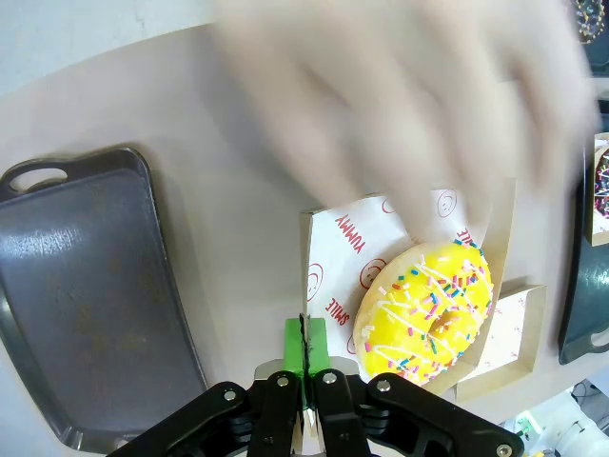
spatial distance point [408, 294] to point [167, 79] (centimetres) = 28
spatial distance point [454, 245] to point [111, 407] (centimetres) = 45
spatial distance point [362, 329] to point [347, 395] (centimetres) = 7
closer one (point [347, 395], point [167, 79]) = point [347, 395]
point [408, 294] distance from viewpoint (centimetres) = 15
